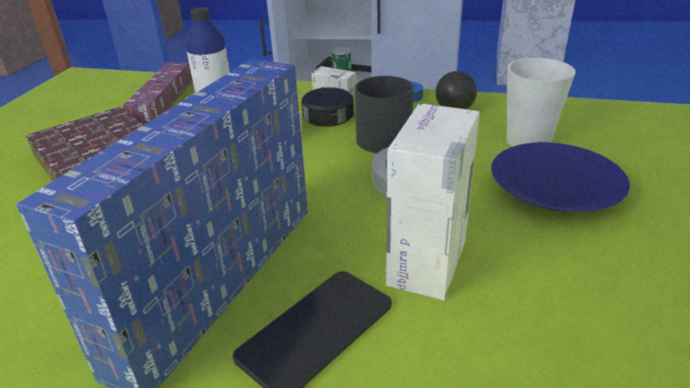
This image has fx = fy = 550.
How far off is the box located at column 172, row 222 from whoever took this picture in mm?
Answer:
roughly 442mm
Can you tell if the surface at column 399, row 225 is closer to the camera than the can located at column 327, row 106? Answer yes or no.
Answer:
yes
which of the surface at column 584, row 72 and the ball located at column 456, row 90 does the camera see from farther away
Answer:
the surface at column 584, row 72
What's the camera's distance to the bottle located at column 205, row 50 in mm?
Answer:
roughly 891mm
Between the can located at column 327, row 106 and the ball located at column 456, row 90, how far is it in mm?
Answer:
roughly 203mm
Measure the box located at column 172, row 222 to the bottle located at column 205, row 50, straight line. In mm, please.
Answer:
roughly 525mm
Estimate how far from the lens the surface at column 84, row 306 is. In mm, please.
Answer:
roughly 409mm
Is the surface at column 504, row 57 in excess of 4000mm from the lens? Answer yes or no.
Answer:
no
